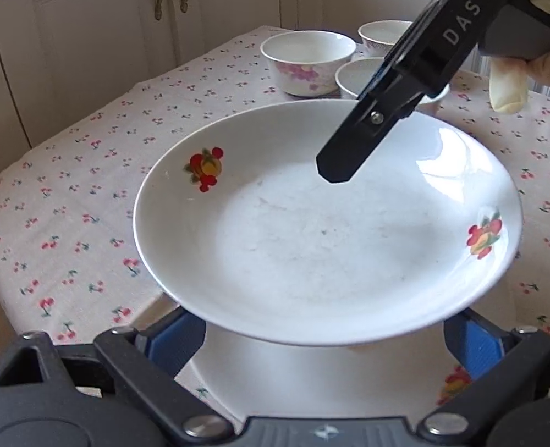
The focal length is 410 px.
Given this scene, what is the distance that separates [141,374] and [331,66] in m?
0.393

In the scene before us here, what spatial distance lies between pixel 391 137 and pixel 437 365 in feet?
0.409

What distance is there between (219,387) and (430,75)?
17.6 centimetres

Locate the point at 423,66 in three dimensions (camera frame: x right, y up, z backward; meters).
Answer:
(0.051, 0.055, -0.129)

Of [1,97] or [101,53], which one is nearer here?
[1,97]

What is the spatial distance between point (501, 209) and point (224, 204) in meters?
0.123

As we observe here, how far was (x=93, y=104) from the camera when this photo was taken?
72.1 centimetres

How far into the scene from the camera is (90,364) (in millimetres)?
90

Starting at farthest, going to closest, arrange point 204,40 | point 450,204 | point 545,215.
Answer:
point 204,40, point 545,215, point 450,204

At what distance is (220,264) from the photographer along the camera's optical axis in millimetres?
167

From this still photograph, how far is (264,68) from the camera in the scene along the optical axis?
1.729 feet

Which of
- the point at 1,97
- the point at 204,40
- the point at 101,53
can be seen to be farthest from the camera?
the point at 204,40

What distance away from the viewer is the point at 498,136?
37.5cm

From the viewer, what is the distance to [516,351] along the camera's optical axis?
0.078 m

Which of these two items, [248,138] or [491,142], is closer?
[248,138]

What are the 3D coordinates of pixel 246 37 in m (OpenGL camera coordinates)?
(-0.053, 0.302, -0.623)

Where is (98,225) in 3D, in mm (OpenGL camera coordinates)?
(-151, -2, -327)

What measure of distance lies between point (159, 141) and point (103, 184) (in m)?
0.080

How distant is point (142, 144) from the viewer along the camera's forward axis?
41.2 cm

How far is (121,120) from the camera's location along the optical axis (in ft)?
1.498

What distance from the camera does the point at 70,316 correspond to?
0.261 metres

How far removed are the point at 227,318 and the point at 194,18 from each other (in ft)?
2.816

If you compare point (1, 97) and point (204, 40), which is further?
point (204, 40)
